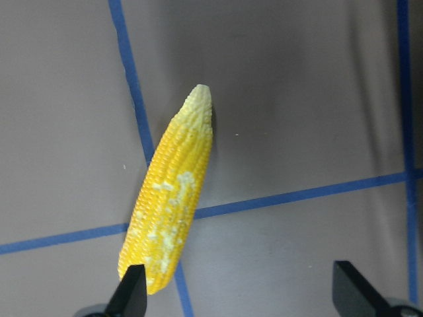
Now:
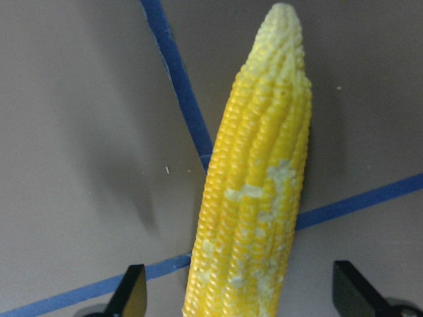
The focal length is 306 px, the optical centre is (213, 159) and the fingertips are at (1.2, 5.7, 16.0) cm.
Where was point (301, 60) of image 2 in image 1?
[207, 118]
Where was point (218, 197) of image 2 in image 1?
[148, 187]
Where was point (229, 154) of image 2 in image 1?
[158, 164]
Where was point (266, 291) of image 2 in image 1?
[169, 246]
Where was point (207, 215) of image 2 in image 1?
[141, 197]
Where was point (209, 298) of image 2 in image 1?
[135, 245]
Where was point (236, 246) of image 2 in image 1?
[154, 216]
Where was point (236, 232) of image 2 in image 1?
[155, 208]
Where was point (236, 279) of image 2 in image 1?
[151, 234]
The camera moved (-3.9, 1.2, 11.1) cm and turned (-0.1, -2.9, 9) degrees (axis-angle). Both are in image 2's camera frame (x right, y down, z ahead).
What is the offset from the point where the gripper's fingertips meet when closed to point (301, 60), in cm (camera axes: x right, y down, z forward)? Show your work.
Match in image 1: (207, 118)
Lens distortion: small
With the camera's turn undone = (207, 118) rotated by (0.1, 2.9, -9) degrees = (216, 118)
Disparity in x = 216 − 301 = -85 px
Pixels from centre = 216 − 213 = 3 px
Depth = (focal length × move right − pixels from centre × move ahead) / disparity = (306 × (-3.9) − 3 × 11.1) / (-85) = (-1193.4 − 33.3) / (-85) = -1226.7 / (-85) = 14.4 cm
Right of the camera = (x − centre x) × depth / focal length = (301 − 213) × 14.4 / 306 = 4.1 cm
Down from the camera = (y − centre y) × depth / focal length = (60 − 159) × 14.4 / 306 = -4.7 cm
From the fingertips = (right, down, depth) − fingertips = (4.1, -4.7, 14.4) − (1.2, 5.7, 16.0) = (2.9, -10.4, -1.6) cm
Would the fingertips close on that exact spot? no
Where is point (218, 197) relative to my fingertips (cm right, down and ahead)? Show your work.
Match in image 1: (148, 187)
Lens distortion: small
With the camera's turn undone = (148, 187) rotated by (0.1, 2.9, -9) degrees = (169, 195)
Disparity in x = 169 − 218 = -49 px
Pixels from centre = 169 − 213 = -44 px
Depth = (focal length × move right − pixels from centre × move ahead) / disparity = (306 × (-3.9) − (-44) × 11.1) / (-49) = (-1193.4 − (-488.4)) / (-49) = -705 / (-49) = 14.4 cm
Right of the camera = (x − centre x) × depth / focal length = (218 − 213) × 14.4 / 306 = 0.2 cm
Down from the camera = (y − centre y) × depth / focal length = (197 − 159) × 14.4 / 306 = 1.8 cm
From the fingertips = (right, down, depth) − fingertips = (0.2, 1.8, 14.4) − (1.2, 5.7, 16.0) = (-1.0, -3.9, -1.6) cm
Would the fingertips close on that exact spot? no
